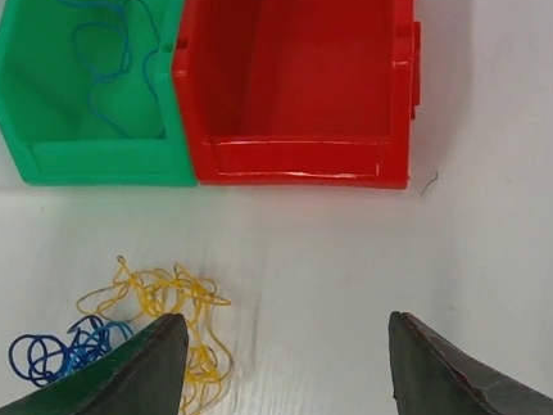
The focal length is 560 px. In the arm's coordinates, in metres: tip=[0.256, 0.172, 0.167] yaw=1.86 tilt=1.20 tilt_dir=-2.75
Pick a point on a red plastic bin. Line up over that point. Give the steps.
Red plastic bin: at (298, 46)
Where the gripper would land: (366, 376)
Gap right in the picture ~ -0.034 m
Gap up in the picture ~ 0.211 m
Picture right, in the arm's axes = (cos(yaw), sin(yaw)) = (cos(1.86), sin(1.86)) = (-0.285, 0.958)
Picture up, in the arm's axes = (-sin(yaw), cos(yaw)) = (-0.958, -0.285)
Move = gap right * picture right + gap up * picture up = -0.034 * (-0.285, 0.958) + 0.211 * (-0.958, -0.285) = (-0.192, -0.093) m
Target = tip + move = (0.256, 0.172) + (-0.192, -0.093) = (0.064, 0.079) m
Length of the move = sqrt((-0.192)**2 + (-0.093)**2) = 0.213 m
Lined up to begin with (within 0.02 m)? 0.213 >= 0.02, so no
